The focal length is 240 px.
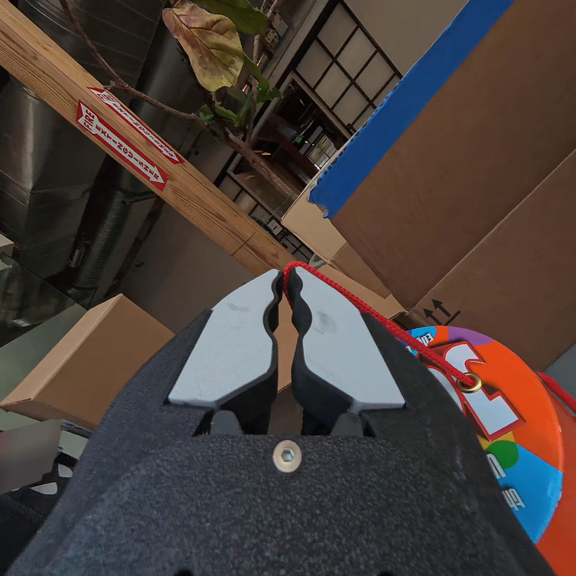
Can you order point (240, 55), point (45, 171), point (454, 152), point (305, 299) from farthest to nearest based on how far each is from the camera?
point (45, 171)
point (240, 55)
point (454, 152)
point (305, 299)

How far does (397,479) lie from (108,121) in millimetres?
1524

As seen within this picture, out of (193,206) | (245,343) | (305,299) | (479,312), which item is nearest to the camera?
(245,343)

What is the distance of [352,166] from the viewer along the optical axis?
18.2 centimetres

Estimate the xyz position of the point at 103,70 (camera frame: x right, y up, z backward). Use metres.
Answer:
(-1.170, 1.377, -1.531)

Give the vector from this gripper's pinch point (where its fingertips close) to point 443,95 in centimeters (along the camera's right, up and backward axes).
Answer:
(12.0, 13.9, -4.2)

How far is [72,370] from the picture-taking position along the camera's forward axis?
24.1cm

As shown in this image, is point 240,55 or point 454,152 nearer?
point 454,152

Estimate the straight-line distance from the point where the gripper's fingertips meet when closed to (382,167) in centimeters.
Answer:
12.6

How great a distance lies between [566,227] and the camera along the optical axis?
10.92 inches

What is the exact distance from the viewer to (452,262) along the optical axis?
0.277 m

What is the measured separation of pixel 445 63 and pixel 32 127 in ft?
7.632

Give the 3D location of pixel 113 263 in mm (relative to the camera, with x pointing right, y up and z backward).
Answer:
(-2658, 368, -3682)

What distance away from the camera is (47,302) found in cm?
173.6

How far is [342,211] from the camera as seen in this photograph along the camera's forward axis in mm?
195

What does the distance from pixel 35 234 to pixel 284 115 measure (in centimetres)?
392.4

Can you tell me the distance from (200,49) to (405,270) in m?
1.077

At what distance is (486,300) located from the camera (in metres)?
0.292

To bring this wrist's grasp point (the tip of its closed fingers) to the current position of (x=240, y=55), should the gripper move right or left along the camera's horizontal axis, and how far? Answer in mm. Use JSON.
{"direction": "left", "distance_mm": 159}

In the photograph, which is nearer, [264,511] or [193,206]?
[264,511]

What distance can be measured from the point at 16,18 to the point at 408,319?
190.8 cm

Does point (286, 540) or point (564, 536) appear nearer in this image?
point (286, 540)

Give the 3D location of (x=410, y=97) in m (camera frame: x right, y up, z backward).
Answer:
(0.089, 0.139, -0.176)

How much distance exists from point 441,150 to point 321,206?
12.2cm

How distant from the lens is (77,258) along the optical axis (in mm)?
2755

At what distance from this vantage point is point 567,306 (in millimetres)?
306

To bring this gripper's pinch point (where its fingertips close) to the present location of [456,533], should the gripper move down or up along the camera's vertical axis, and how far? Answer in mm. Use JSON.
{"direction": "down", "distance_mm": 50}
